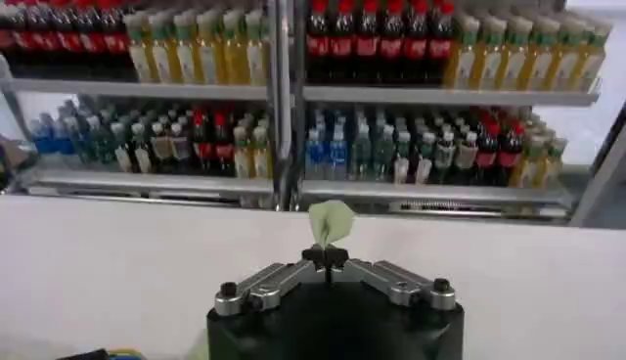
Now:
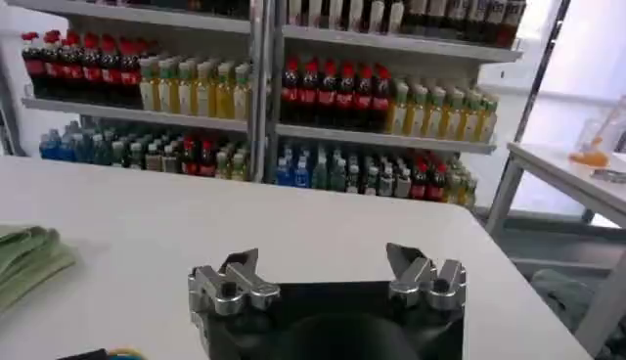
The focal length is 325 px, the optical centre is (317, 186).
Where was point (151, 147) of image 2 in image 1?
[155, 127]
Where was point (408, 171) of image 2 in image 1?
[473, 135]
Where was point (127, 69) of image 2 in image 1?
[111, 32]
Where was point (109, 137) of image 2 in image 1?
[107, 118]
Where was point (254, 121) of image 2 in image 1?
[275, 85]
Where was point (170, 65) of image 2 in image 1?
[163, 20]
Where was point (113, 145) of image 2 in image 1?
[113, 128]
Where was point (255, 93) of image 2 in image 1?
[274, 48]
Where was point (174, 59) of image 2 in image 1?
[168, 12]
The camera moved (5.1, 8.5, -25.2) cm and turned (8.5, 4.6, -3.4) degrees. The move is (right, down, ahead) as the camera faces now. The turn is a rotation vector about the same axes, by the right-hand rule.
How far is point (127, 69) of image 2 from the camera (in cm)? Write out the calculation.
In image 1: (111, 32)
Lens distortion: small
Corrected for the turn = (111, 32) rotated by (-8.5, -4.6, 3.4) degrees = (95, 69)
Shift in x = 95 − 127 = -32 px
Pixels from centre = 95 − 317 = -222 px
Depth = (focal length × move right − pixels from centre × move ahead) / shift = (325 × 5.1 − (-222) × (-25.2)) / (-32) = (1657.5 − 5594.4) / (-32) = -3936.9 / (-32) = 123.0 cm
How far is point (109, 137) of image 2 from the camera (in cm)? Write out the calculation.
In image 1: (107, 118)
Lens distortion: small
Corrected for the turn = (107, 118) rotated by (-8.5, -4.6, 3.4) degrees = (77, 151)
Shift in x = 77 − 109 = -32 px
Pixels from centre = 77 − 317 = -240 px
Depth = (focal length × move right − pixels from centre × move ahead) / shift = (325 × 5.1 − (-240) × (-25.2)) / (-32) = (1657.5 − 6048) / (-32) = -4390.5 / (-32) = 137.2 cm
